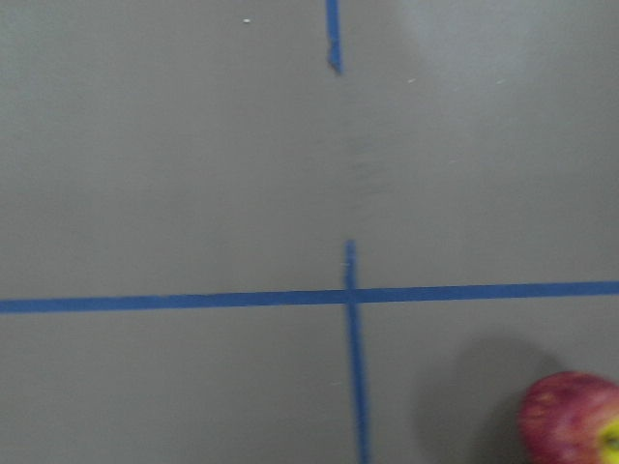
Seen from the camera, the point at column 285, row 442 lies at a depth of 30.0 centimetres.
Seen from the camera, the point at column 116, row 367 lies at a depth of 31.0 centimetres.
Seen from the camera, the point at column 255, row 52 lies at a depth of 34.7 centimetres.
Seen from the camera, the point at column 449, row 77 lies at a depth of 34.5 centimetres.
